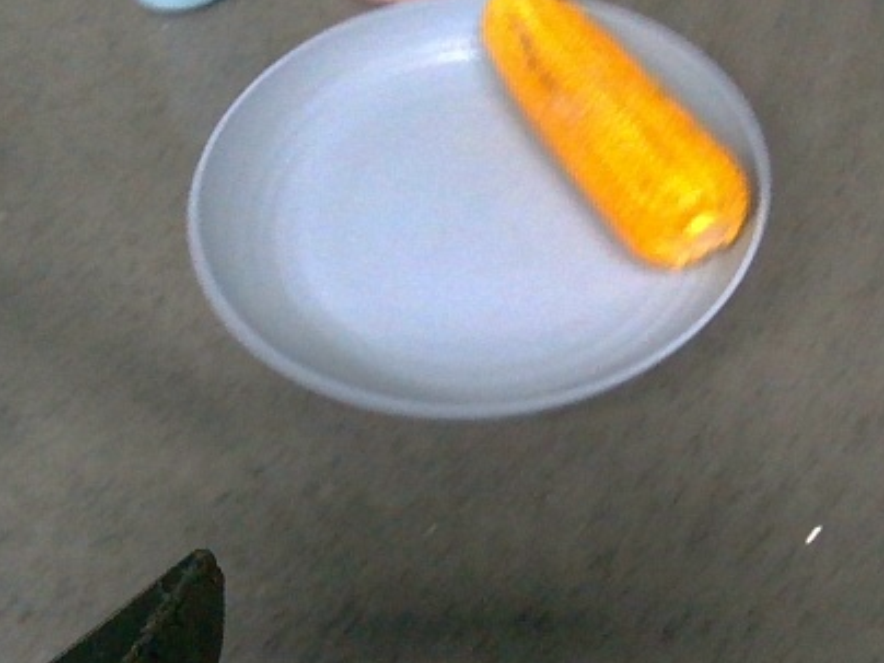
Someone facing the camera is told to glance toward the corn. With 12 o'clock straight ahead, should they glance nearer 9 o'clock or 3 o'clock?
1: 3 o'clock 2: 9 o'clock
2
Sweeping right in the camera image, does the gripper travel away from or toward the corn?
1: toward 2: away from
1
